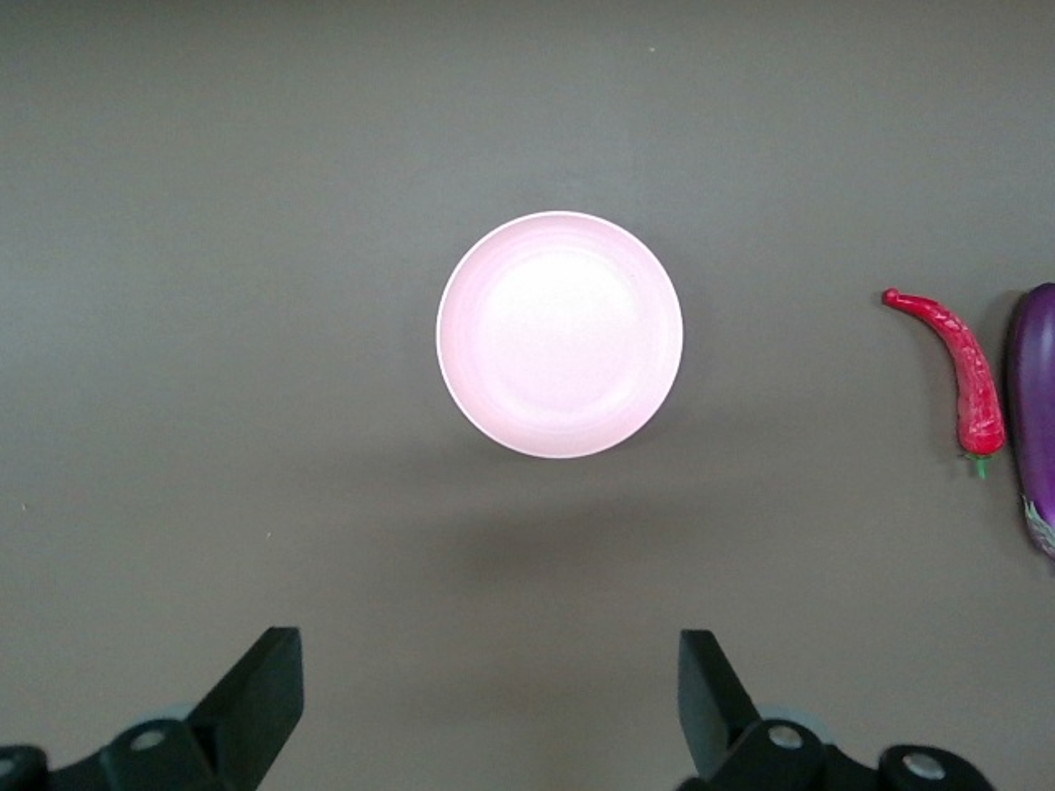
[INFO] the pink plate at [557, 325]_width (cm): 19.5
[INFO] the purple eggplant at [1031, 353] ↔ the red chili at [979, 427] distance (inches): 2.7
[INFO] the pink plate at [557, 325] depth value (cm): 52.5
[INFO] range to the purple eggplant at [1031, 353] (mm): 499
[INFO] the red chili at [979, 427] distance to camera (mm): 514
